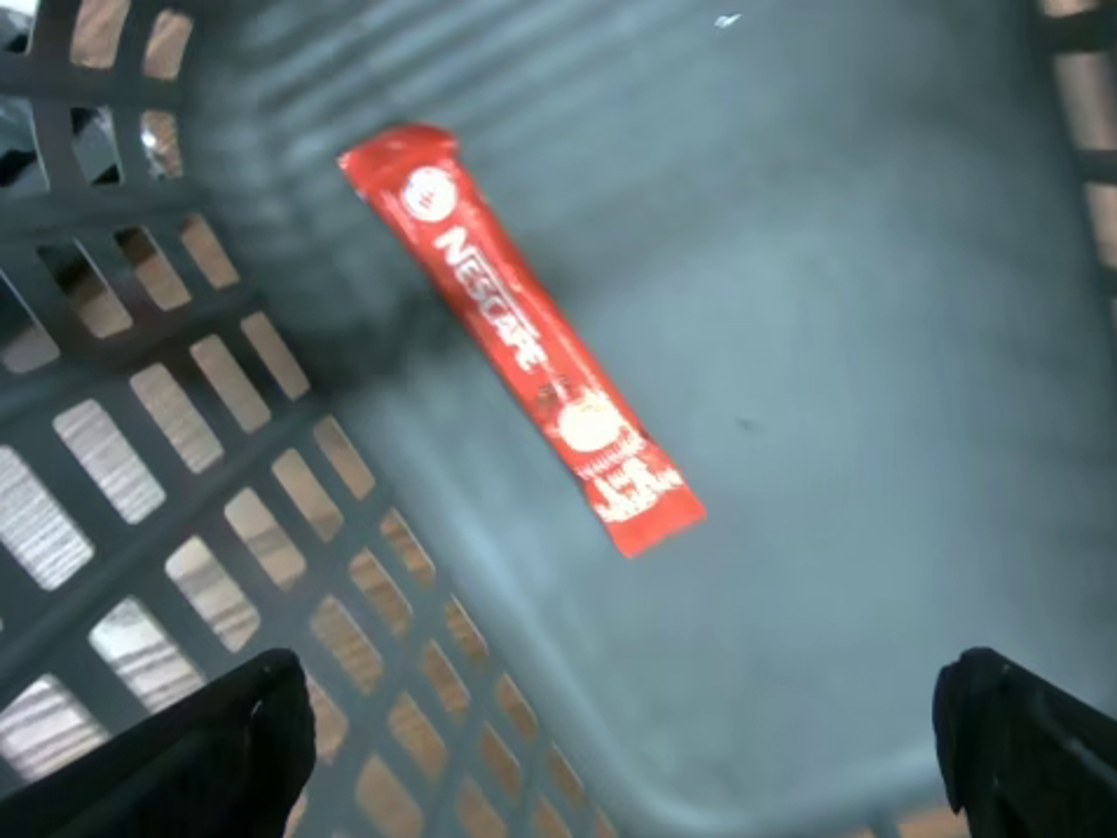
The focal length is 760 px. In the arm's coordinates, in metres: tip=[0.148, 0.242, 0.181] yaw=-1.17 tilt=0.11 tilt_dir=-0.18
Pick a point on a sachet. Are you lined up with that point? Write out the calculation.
Sachet: pixel (521, 335)
Spot straight below the gripper: (602, 351)
Error right in the picture ≈ -0.026 m
Error up in the picture ≈ 0.006 m
Picture right, in the arm's axes = (cos(yaw), sin(yaw)) = (cos(-1.17), sin(-1.17)) = (0.390, -0.921)
Picture up, in the arm's axes = (-sin(yaw), cos(yaw)) = (0.921, 0.390)
Move = error right × picture right + error up × picture up = -0.026 × (0.390, -0.921) + 0.006 × (0.921, 0.390) = (-0.005, 0.026) m
Target = tip + move = (0.148, 0.242) + (-0.005, 0.026) = (0.143, 0.268) m
Length of the move = √((-0.005)² + 0.026²) = 0.026 m
Lined up (within 0.02 m)? 0.026 ≥ 0.02, so no
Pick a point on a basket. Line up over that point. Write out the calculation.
Basket: pixel (73, 469)
Spot straight below the gripper: (602, 351)
Error right in the picture ≈ -0.104 m
Error up in the picture ≈ 0.004 m
Picture right, in the arm's axes = (cos(yaw), sin(yaw)) = (cos(-1.17), sin(-1.17)) = (0.390, -0.921)
Picture up, in the arm's axes = (-sin(yaw), cos(yaw)) = (0.921, 0.390)
Move = error right × picture right + error up × picture up = -0.104 × (0.390, -0.921) + 0.004 × (0.921, 0.390) = (-0.037, 0.097) m
Target = tip + move = (0.148, 0.242) + (-0.037, 0.097) = (0.111, 0.339) m
Length of the move = √((-0.037)² + 0.097²) = 0.104 m
Lined up already (within 0.02 m)? 0.104 ≥ 0.02, so no
